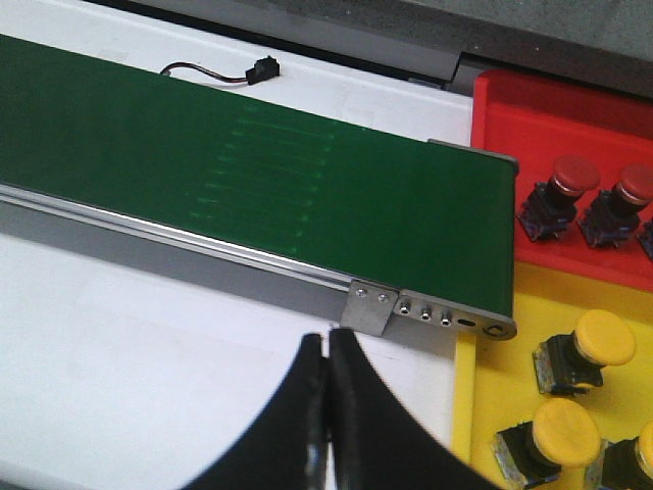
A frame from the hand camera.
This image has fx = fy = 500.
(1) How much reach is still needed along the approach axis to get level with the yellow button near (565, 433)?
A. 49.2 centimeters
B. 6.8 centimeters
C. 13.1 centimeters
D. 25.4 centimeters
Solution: C. 13.1 centimeters
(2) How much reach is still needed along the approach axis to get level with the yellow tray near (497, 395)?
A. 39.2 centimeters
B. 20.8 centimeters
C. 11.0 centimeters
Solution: B. 20.8 centimeters
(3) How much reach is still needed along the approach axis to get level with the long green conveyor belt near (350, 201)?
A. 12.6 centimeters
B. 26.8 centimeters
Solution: B. 26.8 centimeters
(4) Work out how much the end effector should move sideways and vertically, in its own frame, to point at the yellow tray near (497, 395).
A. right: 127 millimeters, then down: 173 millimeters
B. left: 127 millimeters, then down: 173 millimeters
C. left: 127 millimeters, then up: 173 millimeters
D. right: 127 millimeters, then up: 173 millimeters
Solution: A. right: 127 millimeters, then down: 173 millimeters
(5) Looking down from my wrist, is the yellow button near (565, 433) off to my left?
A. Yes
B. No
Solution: B. No
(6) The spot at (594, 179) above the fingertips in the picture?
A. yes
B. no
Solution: A. yes
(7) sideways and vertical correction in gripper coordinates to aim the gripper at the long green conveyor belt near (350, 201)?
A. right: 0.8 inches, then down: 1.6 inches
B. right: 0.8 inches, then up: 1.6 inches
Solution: A. right: 0.8 inches, then down: 1.6 inches
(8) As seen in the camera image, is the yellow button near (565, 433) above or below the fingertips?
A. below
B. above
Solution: A. below
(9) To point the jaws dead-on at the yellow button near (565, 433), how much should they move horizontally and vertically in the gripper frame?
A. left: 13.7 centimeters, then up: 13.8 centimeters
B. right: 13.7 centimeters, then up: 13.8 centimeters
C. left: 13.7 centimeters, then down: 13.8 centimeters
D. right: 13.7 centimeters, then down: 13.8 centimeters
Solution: D. right: 13.7 centimeters, then down: 13.8 centimeters
